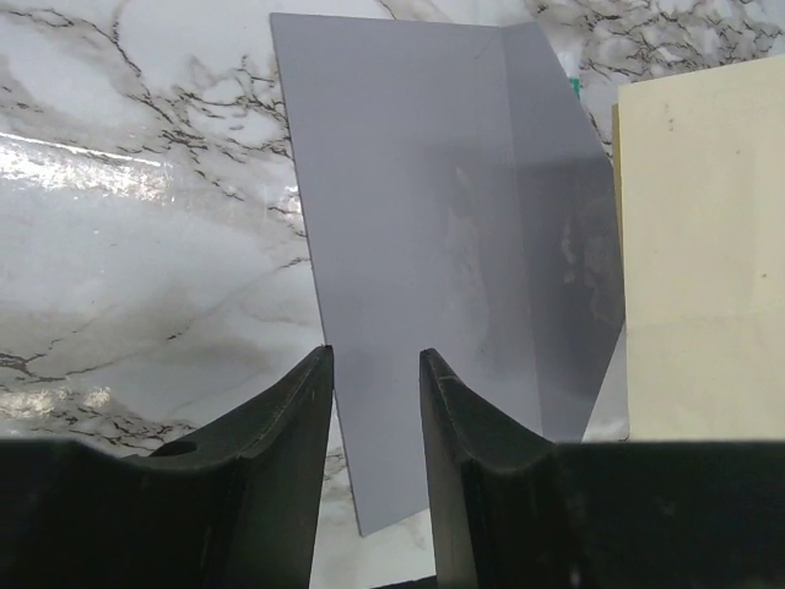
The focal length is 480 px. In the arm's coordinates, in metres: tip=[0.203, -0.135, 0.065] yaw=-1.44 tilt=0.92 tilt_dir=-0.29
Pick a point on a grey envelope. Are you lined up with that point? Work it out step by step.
Grey envelope: pixel (456, 177)
Spot straight below the gripper: (316, 339)
Offset right in the image ~ 0.068 m
Offset up in the image ~ 0.072 m
Image right, in the arm's axes = (cos(yaw), sin(yaw)) = (cos(-1.44), sin(-1.44)) = (0.130, -0.991)
Image up, in the arm's axes = (-sin(yaw), cos(yaw)) = (0.991, 0.130)
Move = offset right * image right + offset up * image up = 0.068 * (0.130, -0.991) + 0.072 * (0.991, 0.130) = (0.080, -0.058) m
Goal = tip + move = (0.203, -0.135) + (0.080, -0.058) = (0.283, -0.193) m
Length of the move = sqrt(0.080**2 + (-0.058)**2) = 0.099 m
Lined up (within 0.02 m)? 0.099 >= 0.02, so no
